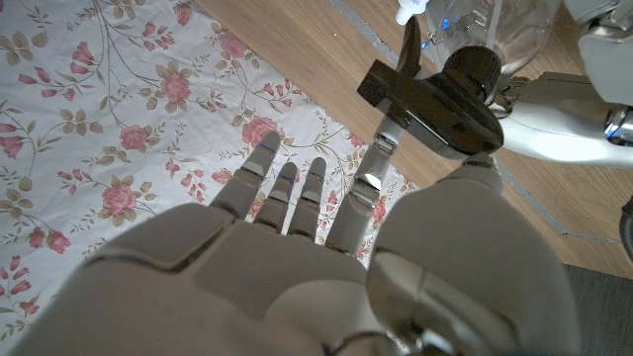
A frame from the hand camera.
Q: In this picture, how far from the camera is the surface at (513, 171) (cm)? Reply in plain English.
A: The surface at (513, 171) lies at roughly 41.8 cm from the camera.
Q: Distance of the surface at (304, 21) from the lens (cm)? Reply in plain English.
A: Seen from the camera, the surface at (304, 21) lies at a depth of 36.4 cm.
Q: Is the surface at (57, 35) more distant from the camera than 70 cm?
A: no
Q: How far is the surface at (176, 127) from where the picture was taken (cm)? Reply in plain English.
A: The surface at (176, 127) appears at a camera distance of 47.0 cm.
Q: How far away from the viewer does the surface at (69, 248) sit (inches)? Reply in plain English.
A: The distance between the lens and the surface at (69, 248) is 16.3 in.
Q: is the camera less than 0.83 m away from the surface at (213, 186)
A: yes
